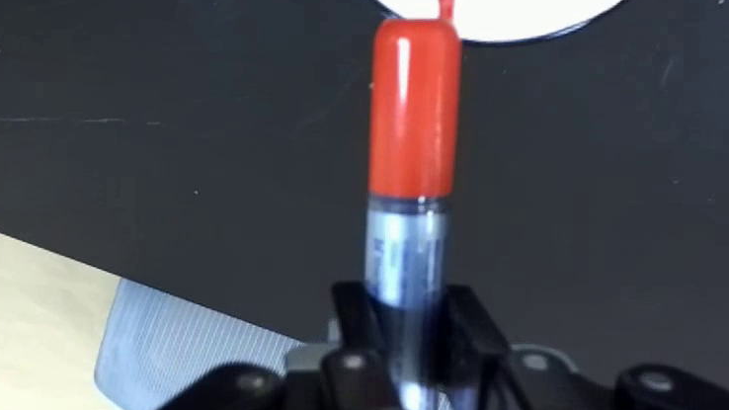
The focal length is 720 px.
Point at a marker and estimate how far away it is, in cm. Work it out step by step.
Pixel: (415, 41)
Opposite edges: (368, 204), (446, 209)
Span in the image = sqrt((446 - 368)^2 + (209 - 204)^2) = 78 px
Actual span ≈ 1.6 cm
Distance from the camera = focal length * actual span / span in the image = 720 * 1.6 / 78 = 14.8 cm
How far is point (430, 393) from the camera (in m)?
0.162
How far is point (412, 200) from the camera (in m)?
0.152
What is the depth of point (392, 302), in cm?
15.8
